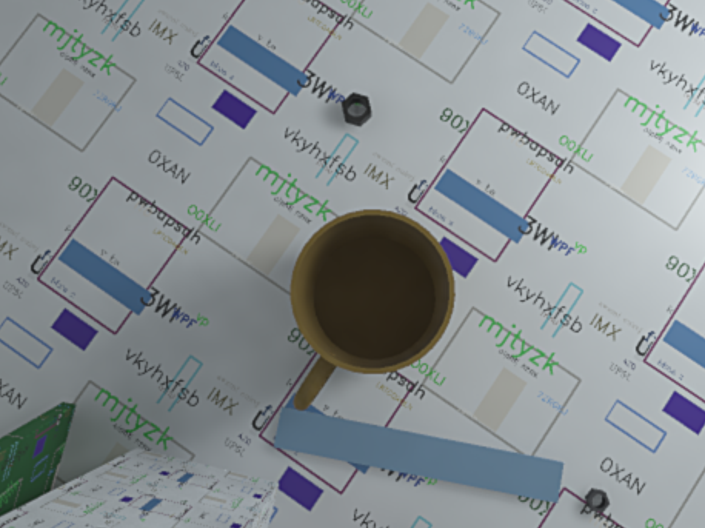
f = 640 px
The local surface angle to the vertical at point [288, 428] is 90°.
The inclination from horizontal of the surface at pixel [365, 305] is 0°.
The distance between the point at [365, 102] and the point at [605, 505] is 312 millimetres.
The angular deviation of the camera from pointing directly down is 6°.
